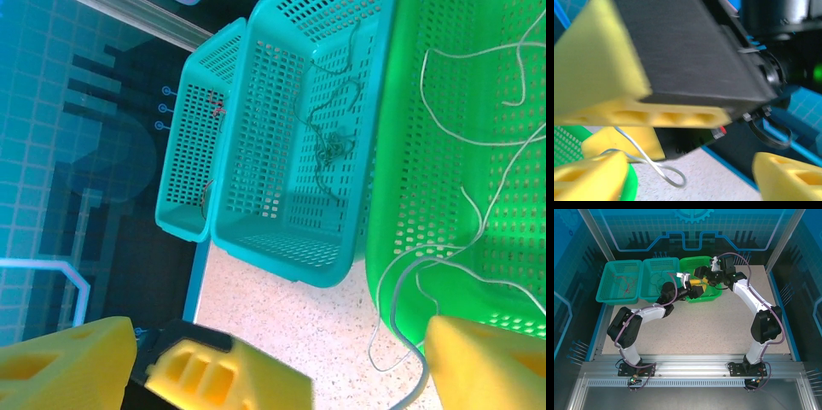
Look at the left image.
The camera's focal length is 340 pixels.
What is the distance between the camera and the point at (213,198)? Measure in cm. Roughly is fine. approx. 48cm
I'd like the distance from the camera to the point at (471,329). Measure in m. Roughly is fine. approx. 0.08m
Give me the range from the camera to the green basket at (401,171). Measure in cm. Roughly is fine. approx. 26cm
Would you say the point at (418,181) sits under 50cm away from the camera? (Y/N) Y
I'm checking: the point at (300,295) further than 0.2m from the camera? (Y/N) Y
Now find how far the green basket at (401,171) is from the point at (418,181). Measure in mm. approx. 21mm
